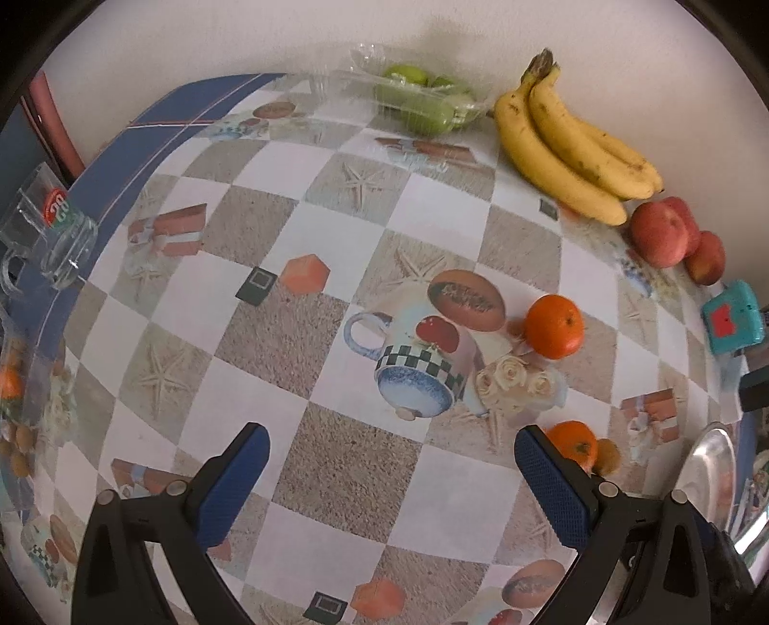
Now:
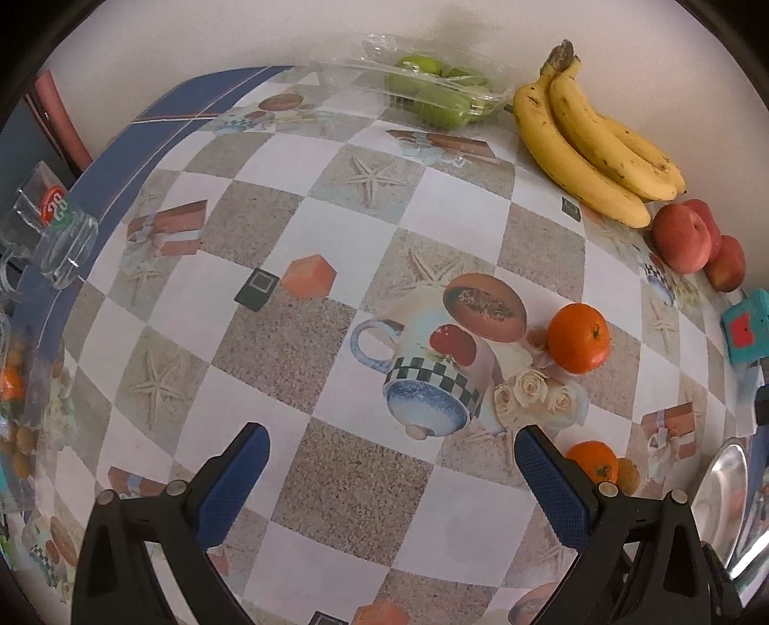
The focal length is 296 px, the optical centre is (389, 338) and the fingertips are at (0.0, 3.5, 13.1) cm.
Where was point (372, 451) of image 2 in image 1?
[366, 431]
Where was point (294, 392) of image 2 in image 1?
[293, 379]
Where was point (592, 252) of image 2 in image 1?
[568, 248]
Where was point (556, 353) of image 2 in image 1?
[533, 341]
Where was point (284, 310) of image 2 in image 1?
[282, 305]
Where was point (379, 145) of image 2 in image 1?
[368, 152]
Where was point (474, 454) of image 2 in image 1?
[460, 433]
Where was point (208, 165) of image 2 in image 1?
[206, 171]
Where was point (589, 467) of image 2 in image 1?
[569, 444]
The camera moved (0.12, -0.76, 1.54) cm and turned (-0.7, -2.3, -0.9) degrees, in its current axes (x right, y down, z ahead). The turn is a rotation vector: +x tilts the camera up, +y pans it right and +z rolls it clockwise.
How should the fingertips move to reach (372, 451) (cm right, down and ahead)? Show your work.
Same point in image 1: (366, 431)
Lens distortion: too large to triangulate
Depth ≈ 13.9 cm
Right of the camera ≈ -0.8 cm
Down from the camera ≈ 5.6 cm
Offset = (right, down, depth) − fingertips = (-0.8, 5.6, 13.9) − (0.0, 3.5, 13.1) = (-0.8, 2.1, 0.8) cm
Between the fingers? no
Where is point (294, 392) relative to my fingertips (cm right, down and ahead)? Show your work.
Same point in image 1: (293, 379)
Lens distortion: small
Corrected for the turn = (293, 379) rotated by (0.7, 2.3, 0.9) degrees = (306, 373)
Disparity in y = 373 − 392 = -19 px
Pixels from centre = 373 − 338 = 35 px
Depth = (focal length × move down − pixels from centre × move ahead) ÷ disparity = (296 × (-0.76) − 35 × 1.54) ÷ (-19) = (-224.96 − 53.9) ÷ (-19) = -278.86 ÷ (-19) = 14.7 cm
Right of the camera ≈ -4.9 cm
Down from the camera ≈ 2.8 cm
Offset = (right, down, depth) − fingertips = (-4.9, 2.8, 14.7) − (0.0, 3.5, 13.1) = (-4.9, -0.7, 1.6) cm
Between the fingers? no
